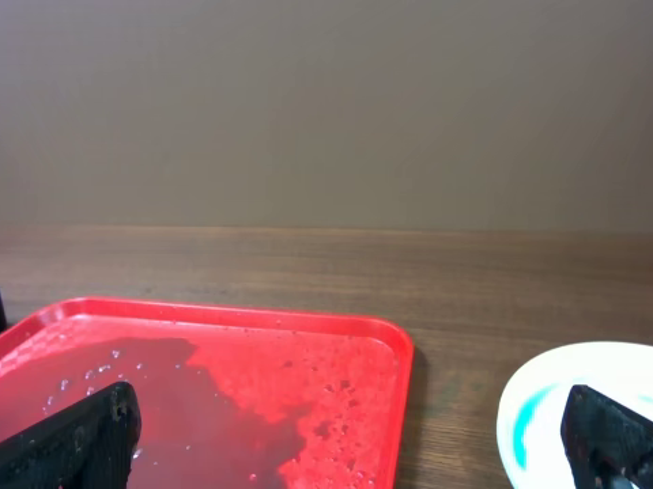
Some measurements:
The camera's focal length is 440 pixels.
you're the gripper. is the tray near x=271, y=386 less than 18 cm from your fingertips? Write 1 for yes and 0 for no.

0

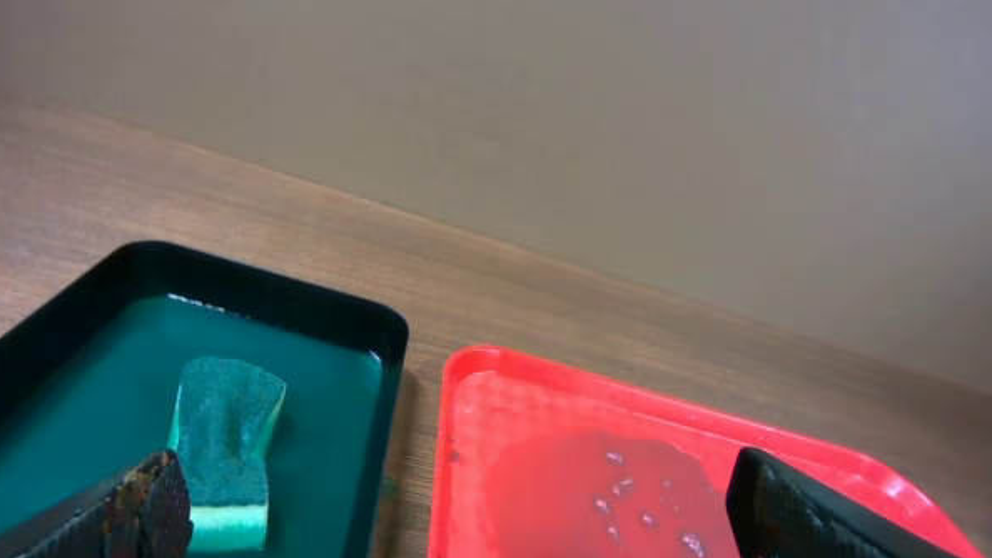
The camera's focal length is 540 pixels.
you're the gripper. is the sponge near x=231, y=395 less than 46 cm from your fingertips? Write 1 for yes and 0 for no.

1

